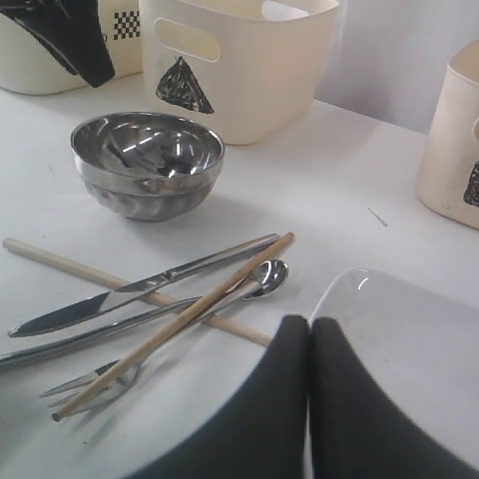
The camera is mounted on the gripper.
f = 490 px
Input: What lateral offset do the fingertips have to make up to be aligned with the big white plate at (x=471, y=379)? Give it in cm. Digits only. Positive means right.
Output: 11.3
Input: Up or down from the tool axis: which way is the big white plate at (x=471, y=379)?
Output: down
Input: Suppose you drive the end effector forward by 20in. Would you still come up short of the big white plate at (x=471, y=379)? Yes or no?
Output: no
